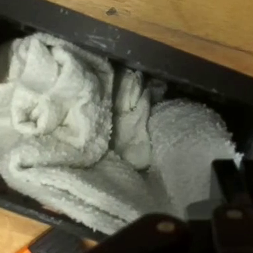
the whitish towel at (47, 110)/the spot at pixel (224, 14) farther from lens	The spot at pixel (224, 14).
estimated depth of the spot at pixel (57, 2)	31.2 centimeters.
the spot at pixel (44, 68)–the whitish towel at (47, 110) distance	2.1 centimeters.
